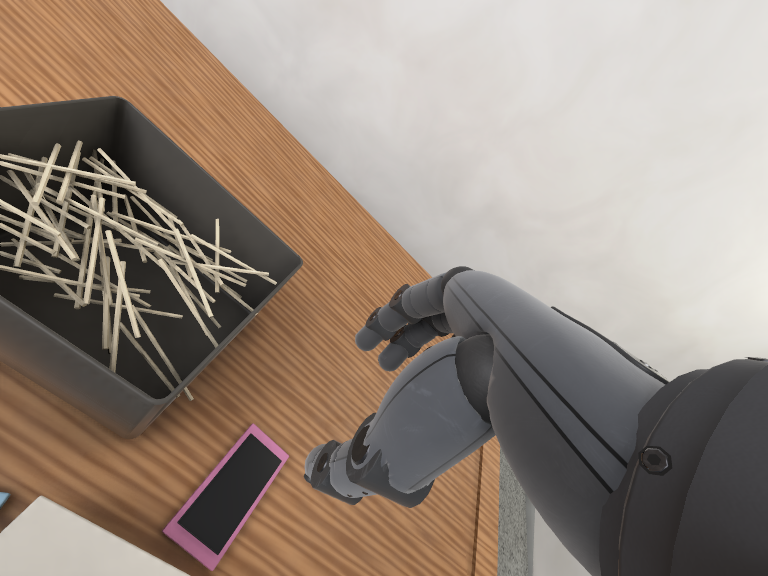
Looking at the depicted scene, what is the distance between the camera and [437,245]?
66.64 inches

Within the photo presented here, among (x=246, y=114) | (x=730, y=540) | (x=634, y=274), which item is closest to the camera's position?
(x=730, y=540)

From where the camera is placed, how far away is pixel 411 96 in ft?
4.31

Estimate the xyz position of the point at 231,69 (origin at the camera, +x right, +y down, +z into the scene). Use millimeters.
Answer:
(-744, -1065, 1484)

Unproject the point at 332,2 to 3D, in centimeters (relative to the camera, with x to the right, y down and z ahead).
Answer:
(-20.5, -113.5, 121.0)

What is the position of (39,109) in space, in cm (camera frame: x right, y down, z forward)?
(-40.0, -20.7, 35.3)

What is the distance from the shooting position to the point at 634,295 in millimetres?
1514

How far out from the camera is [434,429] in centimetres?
8.3

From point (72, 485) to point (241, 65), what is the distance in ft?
5.66

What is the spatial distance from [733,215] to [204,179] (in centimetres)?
182.3

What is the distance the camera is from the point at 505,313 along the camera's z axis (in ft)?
0.29

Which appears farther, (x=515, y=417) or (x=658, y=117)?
(x=658, y=117)

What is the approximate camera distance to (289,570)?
1.563 ft

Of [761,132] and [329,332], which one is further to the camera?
[761,132]

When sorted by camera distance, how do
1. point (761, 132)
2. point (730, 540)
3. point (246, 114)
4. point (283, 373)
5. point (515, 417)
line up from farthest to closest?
point (761, 132) → point (246, 114) → point (283, 373) → point (515, 417) → point (730, 540)

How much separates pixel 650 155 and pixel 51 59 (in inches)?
70.65

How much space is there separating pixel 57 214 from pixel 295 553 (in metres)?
0.67

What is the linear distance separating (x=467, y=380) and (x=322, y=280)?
751 millimetres

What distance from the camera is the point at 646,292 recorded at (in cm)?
148.7

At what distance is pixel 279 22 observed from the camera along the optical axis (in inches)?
51.45

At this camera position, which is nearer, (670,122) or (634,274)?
(670,122)

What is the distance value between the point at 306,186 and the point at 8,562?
885 millimetres

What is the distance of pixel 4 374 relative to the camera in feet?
1.26
